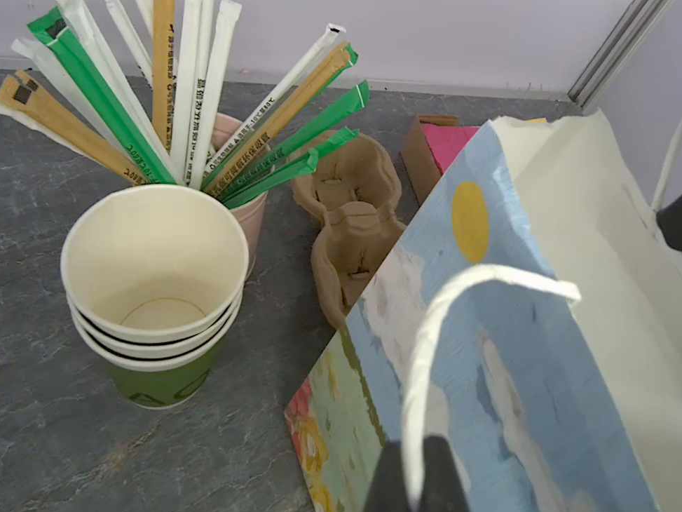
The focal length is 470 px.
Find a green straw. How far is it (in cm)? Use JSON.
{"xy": [48, 27], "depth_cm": 20.8}
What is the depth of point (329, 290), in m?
0.38
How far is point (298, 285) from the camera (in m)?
0.43
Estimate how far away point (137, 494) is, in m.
0.30
